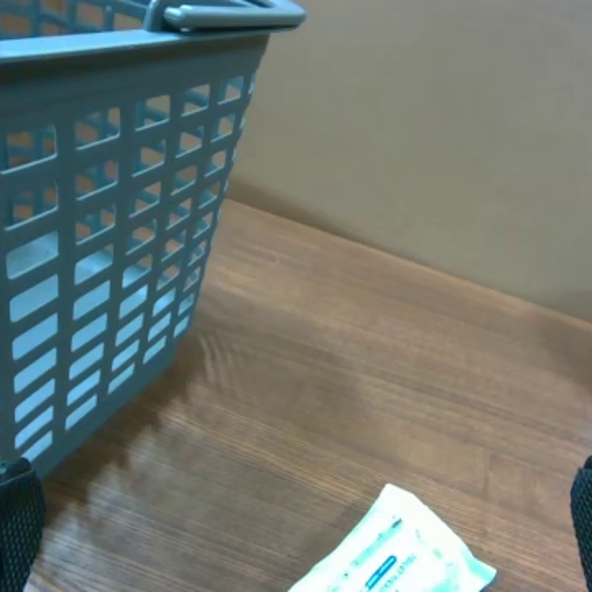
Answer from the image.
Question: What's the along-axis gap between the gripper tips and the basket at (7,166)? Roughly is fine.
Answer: 0.12 metres

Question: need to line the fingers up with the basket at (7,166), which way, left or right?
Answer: left

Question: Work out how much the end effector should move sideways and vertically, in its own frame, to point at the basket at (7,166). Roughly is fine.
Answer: 0.11 metres to the left, then 0.03 metres up

